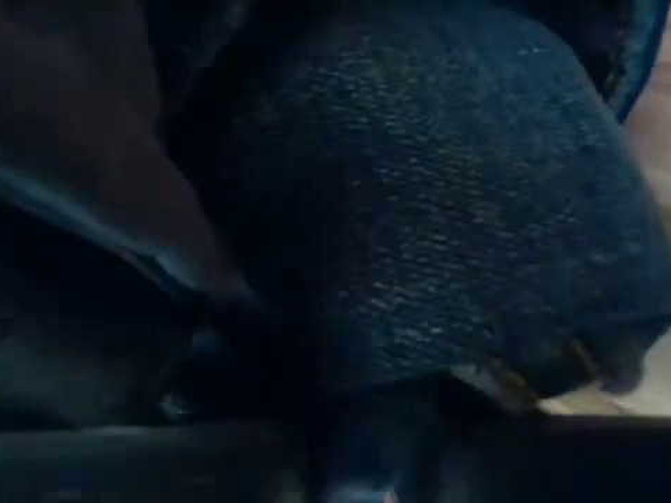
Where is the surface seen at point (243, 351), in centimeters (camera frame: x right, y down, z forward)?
(-1.5, 1.6, 7.3)

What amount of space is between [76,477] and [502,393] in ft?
0.177

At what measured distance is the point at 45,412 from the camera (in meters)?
0.063

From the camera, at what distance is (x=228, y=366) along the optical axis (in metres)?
0.070

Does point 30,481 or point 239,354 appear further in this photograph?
point 239,354

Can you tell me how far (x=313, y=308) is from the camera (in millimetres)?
74

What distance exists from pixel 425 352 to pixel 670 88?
5.8 centimetres

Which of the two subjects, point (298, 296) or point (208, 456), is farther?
point (298, 296)

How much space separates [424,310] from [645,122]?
0.051 meters

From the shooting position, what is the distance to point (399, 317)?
72 millimetres

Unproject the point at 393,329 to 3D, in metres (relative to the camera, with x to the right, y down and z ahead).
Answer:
(0.009, 0.012, 0.072)

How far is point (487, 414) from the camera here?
6.3 centimetres

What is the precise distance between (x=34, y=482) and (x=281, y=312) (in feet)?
0.145

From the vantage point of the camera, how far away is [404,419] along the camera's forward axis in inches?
2.92

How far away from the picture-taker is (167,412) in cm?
6.9

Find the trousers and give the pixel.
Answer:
(345, 377)

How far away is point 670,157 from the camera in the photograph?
0.251 feet
